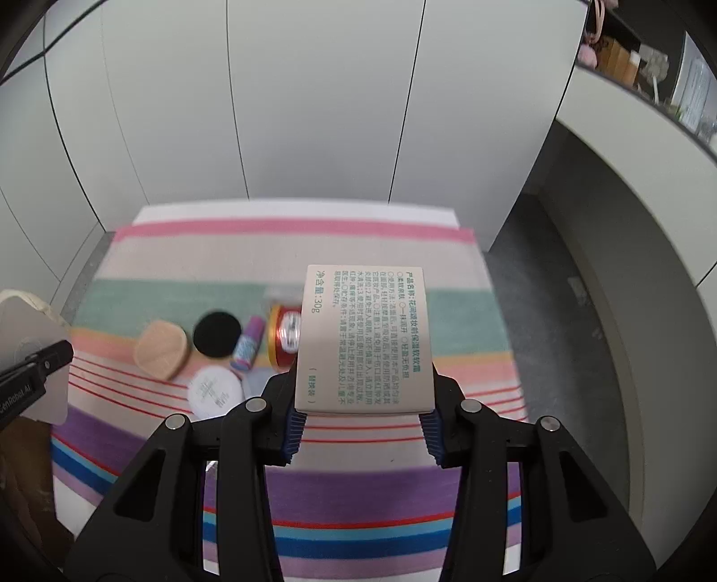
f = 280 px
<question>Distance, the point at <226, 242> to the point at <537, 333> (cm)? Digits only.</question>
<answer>95.6</answer>
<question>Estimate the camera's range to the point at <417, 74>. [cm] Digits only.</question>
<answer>52.0</answer>
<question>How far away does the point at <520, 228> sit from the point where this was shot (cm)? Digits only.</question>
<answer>114.2</answer>
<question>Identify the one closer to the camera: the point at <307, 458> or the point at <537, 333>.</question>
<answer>point at <307, 458></answer>
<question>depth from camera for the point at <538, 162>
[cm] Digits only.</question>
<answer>120.9</answer>
